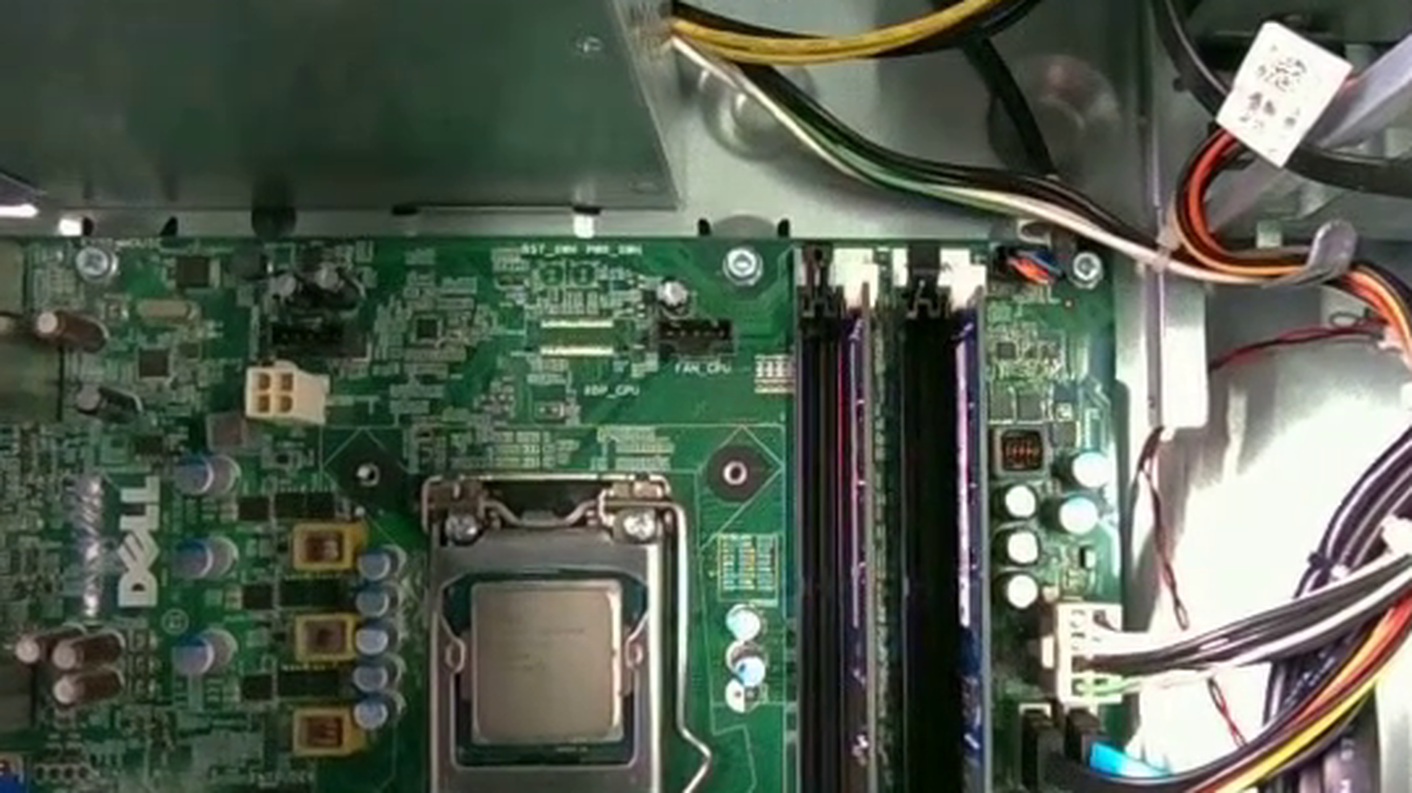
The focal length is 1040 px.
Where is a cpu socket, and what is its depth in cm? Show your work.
Pixel: (556, 569)
Endpoints: (433, 654), (685, 654)
Apparent size = 685 - 433 = 252 px
True size ~ 5.0 cm
Depth = focal length * true size / apparent size = 1040 * 5.0 / 252 = 20.6 cm
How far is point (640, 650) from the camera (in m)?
0.209
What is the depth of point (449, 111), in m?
0.175
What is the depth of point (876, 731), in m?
0.213
